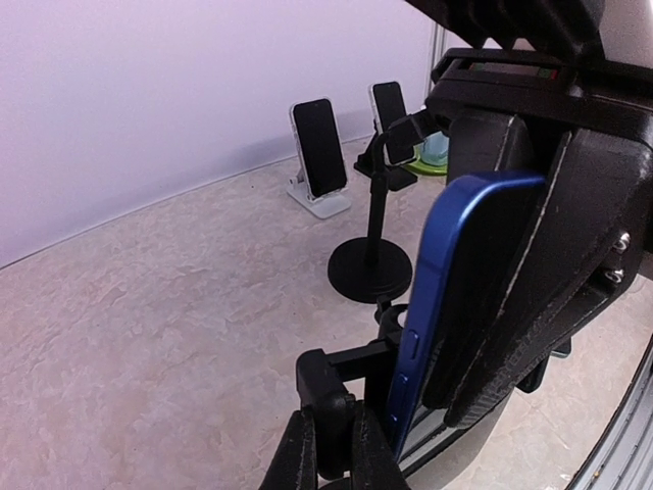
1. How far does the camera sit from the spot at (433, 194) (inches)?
around 24.8 in
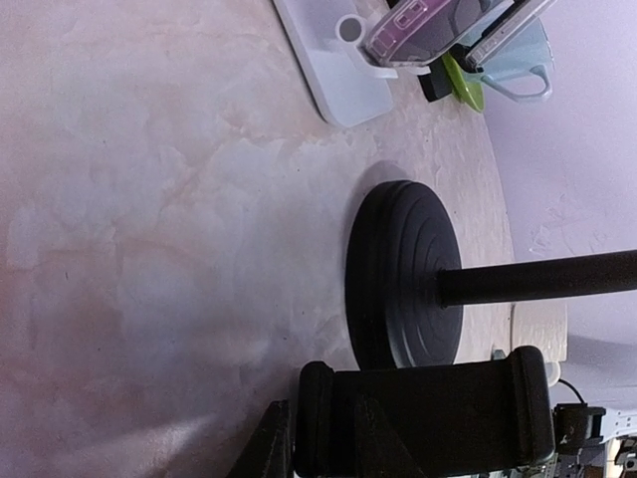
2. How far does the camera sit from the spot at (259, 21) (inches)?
around 4.5 in
